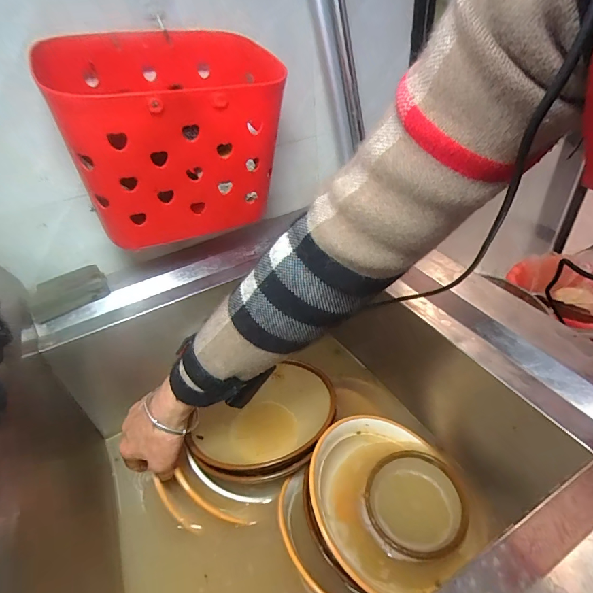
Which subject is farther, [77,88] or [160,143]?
[77,88]

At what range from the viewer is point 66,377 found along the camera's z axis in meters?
0.496

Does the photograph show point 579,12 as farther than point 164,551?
No

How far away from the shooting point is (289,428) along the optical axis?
581 millimetres

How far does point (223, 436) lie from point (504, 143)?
0.510 m

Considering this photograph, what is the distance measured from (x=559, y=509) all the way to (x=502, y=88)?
289 millimetres

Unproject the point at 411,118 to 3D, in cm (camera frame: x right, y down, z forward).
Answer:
(6.6, -10.1, 21.7)

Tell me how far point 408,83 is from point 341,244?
0.106 metres

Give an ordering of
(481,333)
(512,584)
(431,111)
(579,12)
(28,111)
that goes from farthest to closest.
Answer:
(28,111) > (481,333) > (512,584) > (431,111) > (579,12)

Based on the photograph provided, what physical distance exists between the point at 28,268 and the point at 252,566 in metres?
0.493

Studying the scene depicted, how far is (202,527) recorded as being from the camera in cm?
46.6

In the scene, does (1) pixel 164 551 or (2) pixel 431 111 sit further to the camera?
(1) pixel 164 551

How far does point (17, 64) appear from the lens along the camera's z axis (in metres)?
0.432

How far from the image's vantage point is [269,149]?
1.421ft

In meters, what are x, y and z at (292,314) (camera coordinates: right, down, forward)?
(-0.004, 0.015, 0.315)

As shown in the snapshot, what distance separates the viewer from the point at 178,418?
1.343 ft

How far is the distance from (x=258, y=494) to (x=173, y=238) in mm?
343

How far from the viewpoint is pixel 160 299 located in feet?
1.687

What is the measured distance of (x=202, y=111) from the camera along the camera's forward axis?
14.27 inches

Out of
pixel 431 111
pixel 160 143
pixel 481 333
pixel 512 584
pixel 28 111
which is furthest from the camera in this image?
pixel 28 111

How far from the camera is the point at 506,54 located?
17.7 cm

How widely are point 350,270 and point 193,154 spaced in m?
0.225

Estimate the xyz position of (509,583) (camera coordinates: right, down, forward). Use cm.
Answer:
(13.8, 18.6, 24.6)
